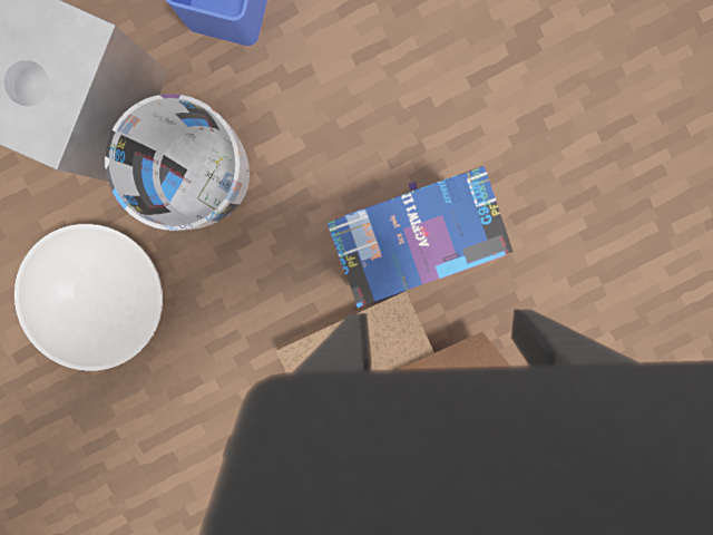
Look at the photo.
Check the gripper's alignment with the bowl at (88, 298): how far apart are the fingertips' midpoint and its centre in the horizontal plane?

8.3 inches

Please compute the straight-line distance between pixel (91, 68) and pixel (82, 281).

6.1 inches

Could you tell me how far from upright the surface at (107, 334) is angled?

61°

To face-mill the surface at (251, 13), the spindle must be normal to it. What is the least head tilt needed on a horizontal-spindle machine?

0°

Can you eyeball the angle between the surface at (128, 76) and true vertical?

0°

